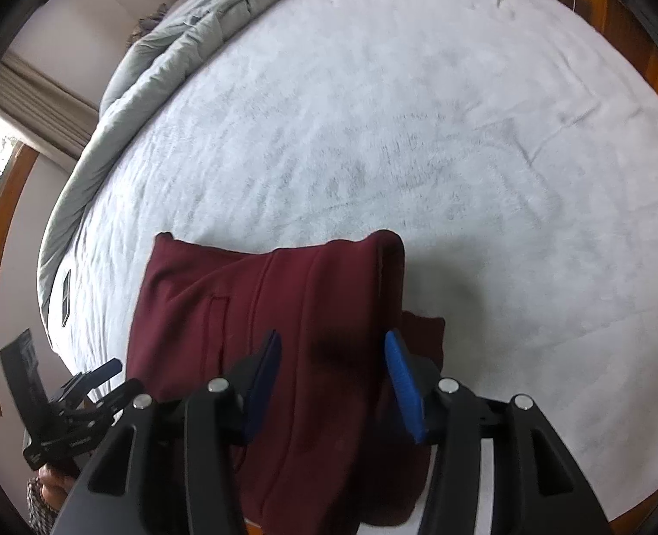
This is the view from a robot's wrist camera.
Q: Please give distance of the surface at (357, 164) from the surface at (435, 352). (in cm)
A: approximately 18 centimetres
Q: I'm checking: the surface at (348, 291) further than 30 centimetres from the camera? Answer yes or no.
A: no
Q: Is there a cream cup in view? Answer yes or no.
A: no
Q: Please report the distance between the lens and the bed located at (418, 138). (in cm)
Not visible? Then just say 'absent'.
A: approximately 22 centimetres
